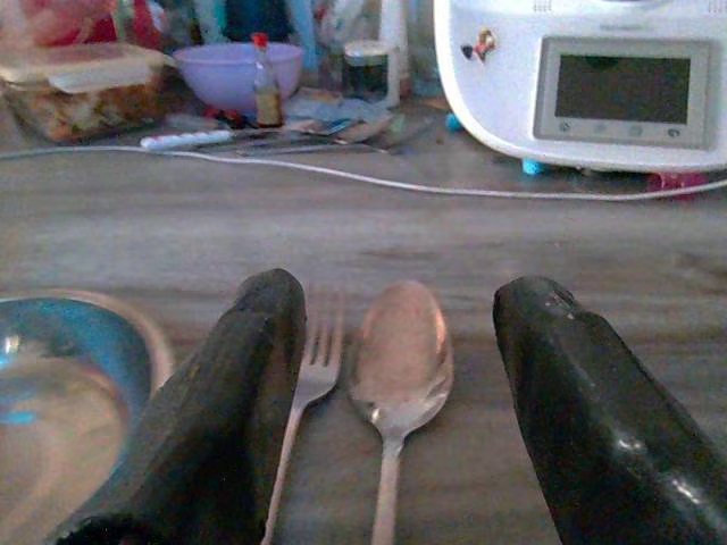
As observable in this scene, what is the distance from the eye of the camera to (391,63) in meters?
0.50

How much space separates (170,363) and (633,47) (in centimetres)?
36.6

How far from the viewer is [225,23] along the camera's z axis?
1.878ft

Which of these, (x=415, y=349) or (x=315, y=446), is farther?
(x=415, y=349)

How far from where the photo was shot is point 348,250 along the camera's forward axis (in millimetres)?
259

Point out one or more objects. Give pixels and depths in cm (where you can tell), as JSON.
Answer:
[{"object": "fork", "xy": [309, 380]}, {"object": "spoon", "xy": [398, 365], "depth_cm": 18.2}]

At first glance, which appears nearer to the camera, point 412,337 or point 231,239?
point 412,337

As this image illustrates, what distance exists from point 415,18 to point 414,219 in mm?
343

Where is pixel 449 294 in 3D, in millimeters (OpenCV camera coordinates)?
(42, 14, 223)

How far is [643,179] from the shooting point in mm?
336

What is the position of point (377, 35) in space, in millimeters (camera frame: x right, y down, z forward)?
(18, -261, 517)

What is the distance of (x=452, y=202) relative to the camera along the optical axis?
0.31 metres

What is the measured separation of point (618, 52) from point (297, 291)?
0.35 meters

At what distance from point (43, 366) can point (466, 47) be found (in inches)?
13.23

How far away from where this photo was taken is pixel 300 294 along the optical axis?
0.327ft

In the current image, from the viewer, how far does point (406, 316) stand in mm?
207

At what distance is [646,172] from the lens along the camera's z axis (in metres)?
0.32

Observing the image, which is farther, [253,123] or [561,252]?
[253,123]
